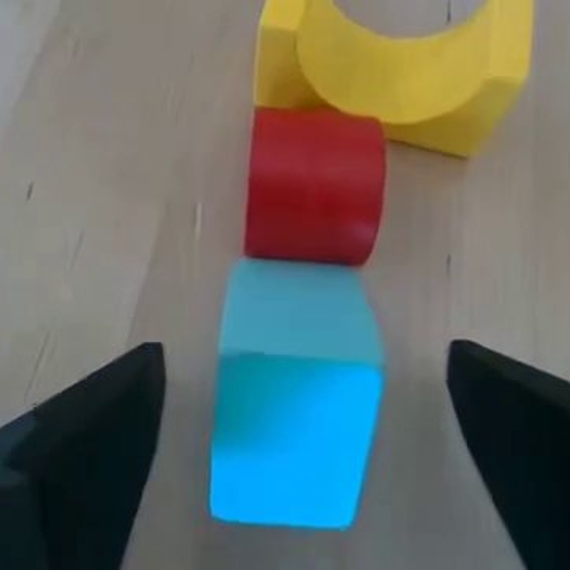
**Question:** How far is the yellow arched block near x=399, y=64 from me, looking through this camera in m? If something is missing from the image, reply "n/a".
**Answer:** 0.132 meters

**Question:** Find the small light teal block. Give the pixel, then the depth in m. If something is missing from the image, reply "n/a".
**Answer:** x=293, y=415, 0.081 meters

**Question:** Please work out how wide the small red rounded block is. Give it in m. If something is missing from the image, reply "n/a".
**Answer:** 0.028 meters

